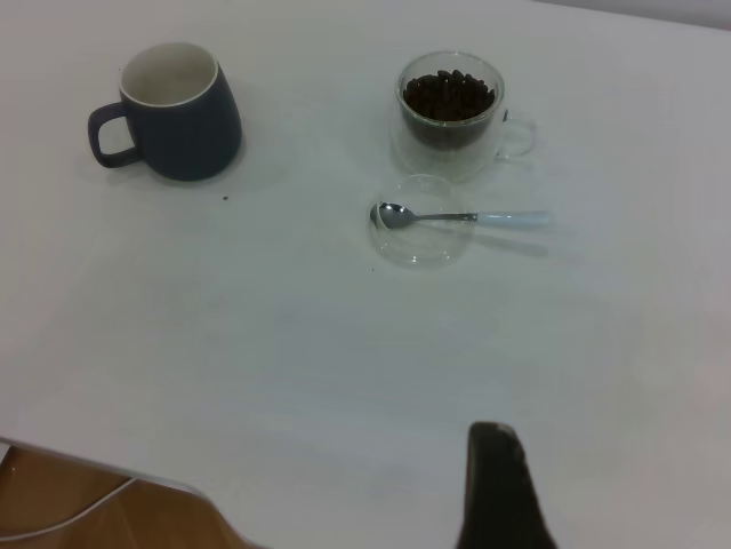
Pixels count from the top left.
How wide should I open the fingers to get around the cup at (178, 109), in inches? around 4.5in
